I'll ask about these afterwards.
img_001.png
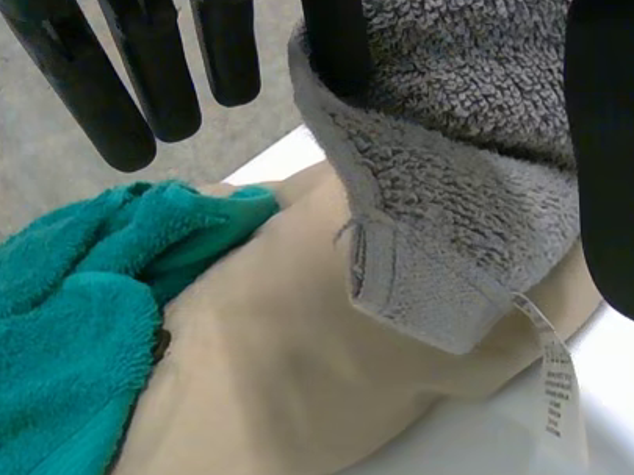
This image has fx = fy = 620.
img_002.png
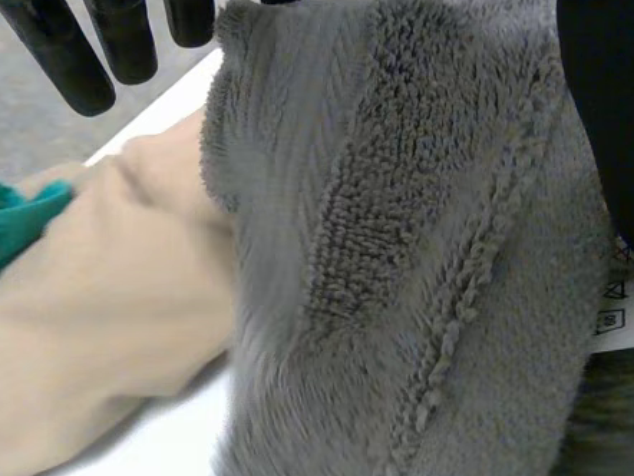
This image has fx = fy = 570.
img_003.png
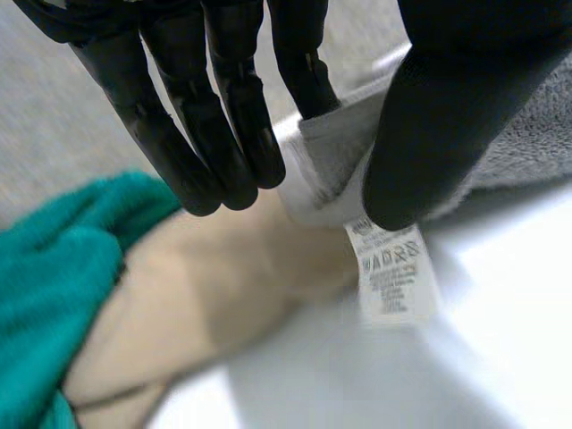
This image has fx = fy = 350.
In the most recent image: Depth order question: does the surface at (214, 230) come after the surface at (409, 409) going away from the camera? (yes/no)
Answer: Yes
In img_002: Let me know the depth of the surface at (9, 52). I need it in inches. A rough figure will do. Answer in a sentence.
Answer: I'd estimate 22 inches.
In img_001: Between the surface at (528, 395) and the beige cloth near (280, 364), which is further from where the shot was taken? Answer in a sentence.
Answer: I think the beige cloth near (280, 364).
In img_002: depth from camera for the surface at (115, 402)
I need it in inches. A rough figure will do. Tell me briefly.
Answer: 8 inches from the camera.
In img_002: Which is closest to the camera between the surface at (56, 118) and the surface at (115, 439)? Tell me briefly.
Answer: The surface at (115, 439), by the look of it.
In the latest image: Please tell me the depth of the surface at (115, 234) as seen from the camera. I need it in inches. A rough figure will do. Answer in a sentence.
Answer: The depth is 10 inches.
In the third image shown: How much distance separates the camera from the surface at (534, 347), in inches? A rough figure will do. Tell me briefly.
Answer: About 5 inches from the camera.
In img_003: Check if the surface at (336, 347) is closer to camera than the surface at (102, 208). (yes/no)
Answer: Yes
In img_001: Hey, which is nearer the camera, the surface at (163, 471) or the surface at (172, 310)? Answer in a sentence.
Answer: The nearer one is the surface at (163, 471).
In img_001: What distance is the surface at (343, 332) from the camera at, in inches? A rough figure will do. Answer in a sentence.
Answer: The camera is 9 inches from the surface at (343, 332).
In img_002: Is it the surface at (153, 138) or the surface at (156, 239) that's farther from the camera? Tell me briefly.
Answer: The surface at (153, 138), I'd say.
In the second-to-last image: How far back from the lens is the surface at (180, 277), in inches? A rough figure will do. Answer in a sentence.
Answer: It's about 8 inches away.
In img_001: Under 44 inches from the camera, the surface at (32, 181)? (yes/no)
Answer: Yes
